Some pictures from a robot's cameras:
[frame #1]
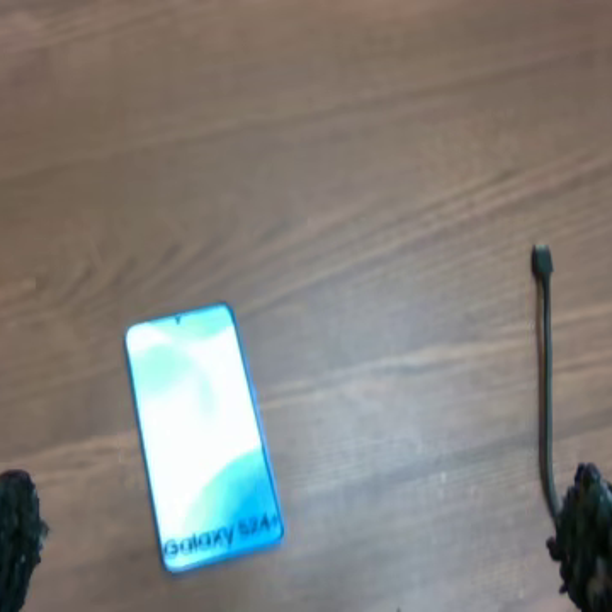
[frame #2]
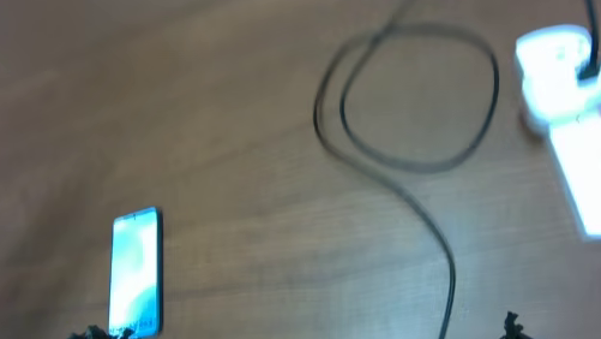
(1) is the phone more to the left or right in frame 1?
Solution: Left
